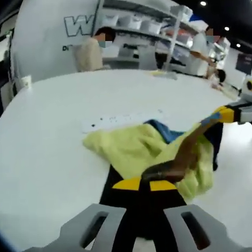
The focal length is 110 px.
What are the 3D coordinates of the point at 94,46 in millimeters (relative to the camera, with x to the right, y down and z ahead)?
(-337, -765, 900)

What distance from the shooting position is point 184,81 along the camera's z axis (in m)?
0.816

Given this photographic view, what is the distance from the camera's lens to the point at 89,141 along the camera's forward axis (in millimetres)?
250

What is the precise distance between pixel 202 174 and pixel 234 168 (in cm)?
17.0

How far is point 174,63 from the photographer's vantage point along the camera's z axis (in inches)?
84.13

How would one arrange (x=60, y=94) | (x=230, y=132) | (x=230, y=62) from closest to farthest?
(x=230, y=132) < (x=60, y=94) < (x=230, y=62)

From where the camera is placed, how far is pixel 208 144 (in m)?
0.194

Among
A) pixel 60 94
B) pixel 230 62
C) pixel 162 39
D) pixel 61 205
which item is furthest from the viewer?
pixel 230 62

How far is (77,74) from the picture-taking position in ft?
2.220

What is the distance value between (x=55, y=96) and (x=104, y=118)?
0.286m

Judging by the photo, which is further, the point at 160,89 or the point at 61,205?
the point at 160,89

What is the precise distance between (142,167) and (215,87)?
4.238 ft

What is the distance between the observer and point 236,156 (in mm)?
238

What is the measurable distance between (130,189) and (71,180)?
15.7cm

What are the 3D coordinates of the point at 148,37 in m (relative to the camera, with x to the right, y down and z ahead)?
(0.428, -2.057, 2.026)

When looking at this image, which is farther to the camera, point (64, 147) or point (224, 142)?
point (224, 142)

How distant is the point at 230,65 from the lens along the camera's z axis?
2.643 m

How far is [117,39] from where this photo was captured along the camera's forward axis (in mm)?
1918

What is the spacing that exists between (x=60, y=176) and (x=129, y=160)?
0.482 feet

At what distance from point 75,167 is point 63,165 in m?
0.030

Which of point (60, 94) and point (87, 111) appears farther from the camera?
point (60, 94)

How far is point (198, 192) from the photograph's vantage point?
0.539 feet

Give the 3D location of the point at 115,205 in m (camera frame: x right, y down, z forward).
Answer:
(-0.009, 0.053, 0.063)
